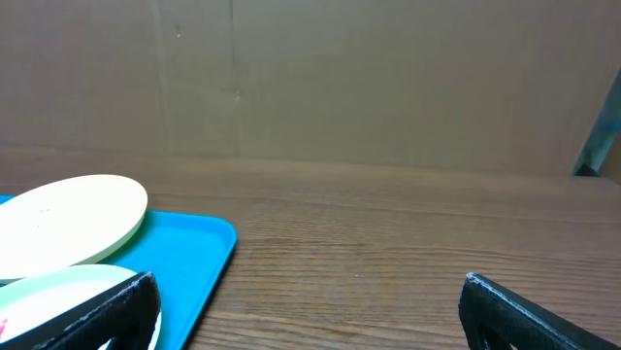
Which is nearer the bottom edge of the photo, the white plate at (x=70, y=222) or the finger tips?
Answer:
The finger tips are nearer the bottom of the photo than the white plate at (x=70, y=222).
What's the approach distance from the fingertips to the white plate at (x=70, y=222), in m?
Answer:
0.27m forward.
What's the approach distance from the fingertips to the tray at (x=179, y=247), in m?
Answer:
0.23m forward.
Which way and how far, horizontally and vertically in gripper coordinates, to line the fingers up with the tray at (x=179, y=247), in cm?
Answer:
Move 15cm to the left and 17cm down.
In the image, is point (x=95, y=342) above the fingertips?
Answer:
No.
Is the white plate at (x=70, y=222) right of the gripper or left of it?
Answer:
I'd say left.
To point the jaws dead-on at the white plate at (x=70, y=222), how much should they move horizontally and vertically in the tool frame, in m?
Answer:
Go 0.31m to the left and 0.15m down.
